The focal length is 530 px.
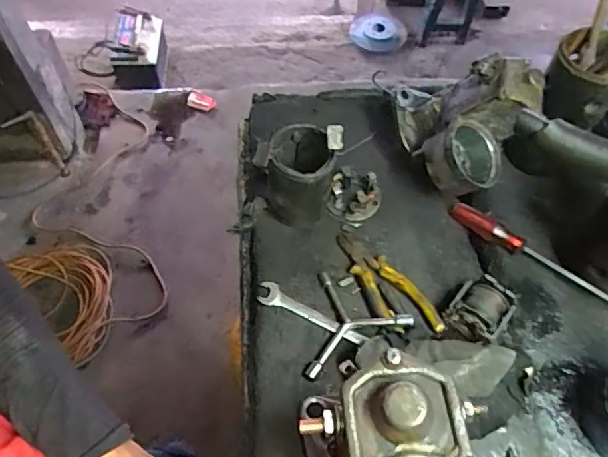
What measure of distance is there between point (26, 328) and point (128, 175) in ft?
4.731

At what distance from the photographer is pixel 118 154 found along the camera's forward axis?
182.2 centimetres

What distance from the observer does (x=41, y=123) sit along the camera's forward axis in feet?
5.219

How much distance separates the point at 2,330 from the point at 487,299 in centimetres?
45.5

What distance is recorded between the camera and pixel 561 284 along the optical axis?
0.614 metres

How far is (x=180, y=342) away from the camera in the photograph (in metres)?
1.462

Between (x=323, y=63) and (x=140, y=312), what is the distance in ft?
4.644

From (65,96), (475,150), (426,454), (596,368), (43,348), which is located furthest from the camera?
(65,96)

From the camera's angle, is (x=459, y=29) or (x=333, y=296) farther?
(x=459, y=29)

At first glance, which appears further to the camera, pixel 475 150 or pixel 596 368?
pixel 475 150

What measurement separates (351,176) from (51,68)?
1.295m

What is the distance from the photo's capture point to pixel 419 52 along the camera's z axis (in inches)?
99.09

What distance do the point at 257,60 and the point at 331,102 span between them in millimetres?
1824

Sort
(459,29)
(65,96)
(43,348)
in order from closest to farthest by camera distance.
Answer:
(43,348) < (65,96) < (459,29)

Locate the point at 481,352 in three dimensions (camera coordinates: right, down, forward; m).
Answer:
(0.180, 0.126, 0.539)

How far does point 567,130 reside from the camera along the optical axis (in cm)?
42.0

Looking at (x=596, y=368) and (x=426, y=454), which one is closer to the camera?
(x=426, y=454)

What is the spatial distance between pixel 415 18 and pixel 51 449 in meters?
2.622

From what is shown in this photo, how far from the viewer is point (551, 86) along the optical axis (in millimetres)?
587

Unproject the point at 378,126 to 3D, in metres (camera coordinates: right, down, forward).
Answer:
(0.108, -0.147, 0.771)

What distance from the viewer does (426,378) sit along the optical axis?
30.0cm

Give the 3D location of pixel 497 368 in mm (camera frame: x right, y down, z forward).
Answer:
(197, 142, 540)

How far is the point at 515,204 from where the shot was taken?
2.305ft
